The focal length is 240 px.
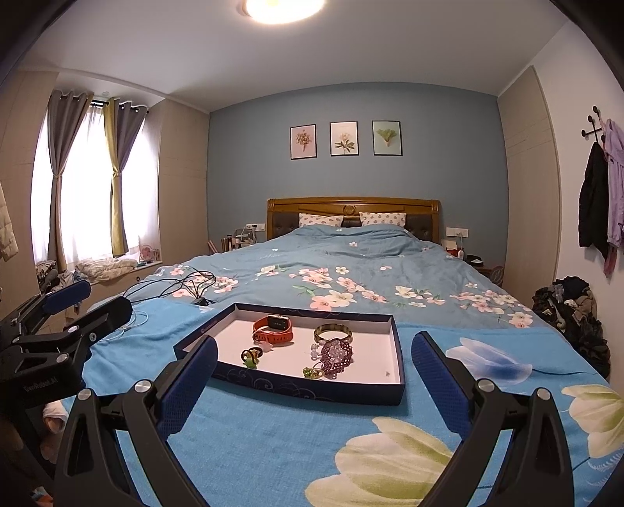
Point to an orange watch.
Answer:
[273, 330]

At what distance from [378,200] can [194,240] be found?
2.188 m

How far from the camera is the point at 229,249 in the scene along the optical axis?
8.457ft

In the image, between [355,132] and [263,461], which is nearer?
[263,461]

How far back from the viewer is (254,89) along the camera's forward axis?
2.131m

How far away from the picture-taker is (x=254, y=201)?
2668 mm

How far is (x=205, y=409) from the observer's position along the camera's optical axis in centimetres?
21.3

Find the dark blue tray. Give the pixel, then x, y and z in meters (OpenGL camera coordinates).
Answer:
(308, 384), at (-0.005, -0.123, -0.237)

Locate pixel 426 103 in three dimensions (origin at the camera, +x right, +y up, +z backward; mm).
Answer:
(1196, 1757, -1872)

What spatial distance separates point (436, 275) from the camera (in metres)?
1.064

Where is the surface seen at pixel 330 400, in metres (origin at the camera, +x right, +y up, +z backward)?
(0.018, -0.144, -0.237)

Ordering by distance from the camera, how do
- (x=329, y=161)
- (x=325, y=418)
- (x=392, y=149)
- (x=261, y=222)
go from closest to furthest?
(x=325, y=418) → (x=392, y=149) → (x=329, y=161) → (x=261, y=222)

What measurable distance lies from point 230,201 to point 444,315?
2.748 metres

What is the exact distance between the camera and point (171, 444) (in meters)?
0.154

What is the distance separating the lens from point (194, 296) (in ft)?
2.778

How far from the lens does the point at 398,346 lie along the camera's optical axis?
0.981 feet

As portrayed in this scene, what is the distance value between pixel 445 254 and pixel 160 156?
2840mm

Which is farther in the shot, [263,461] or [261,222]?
[261,222]

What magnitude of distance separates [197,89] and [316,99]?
1366 mm
